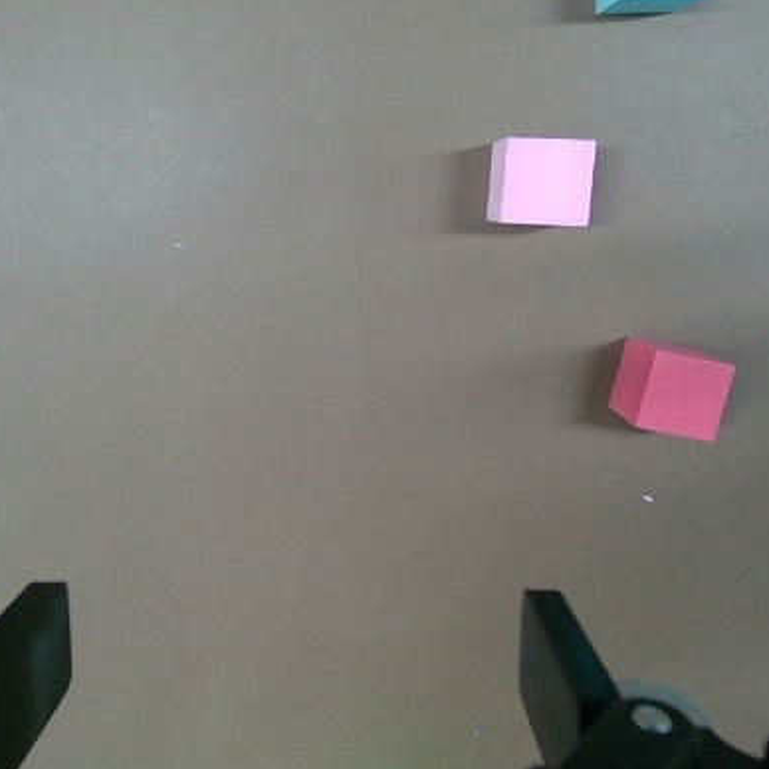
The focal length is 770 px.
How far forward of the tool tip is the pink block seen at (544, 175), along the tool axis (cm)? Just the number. 38.4
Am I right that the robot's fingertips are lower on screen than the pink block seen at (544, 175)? yes
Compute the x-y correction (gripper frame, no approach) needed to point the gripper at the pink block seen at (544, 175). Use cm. 14.8 right, 14.2 up
